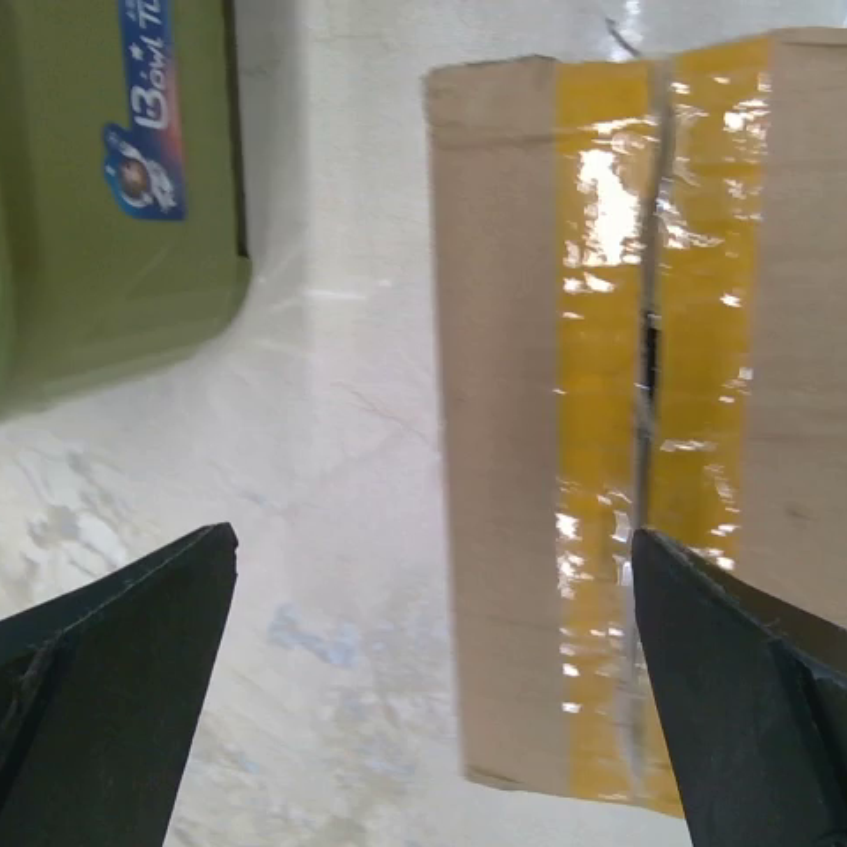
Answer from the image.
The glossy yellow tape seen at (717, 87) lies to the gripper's right.
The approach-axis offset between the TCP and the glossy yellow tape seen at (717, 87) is 0.074m.
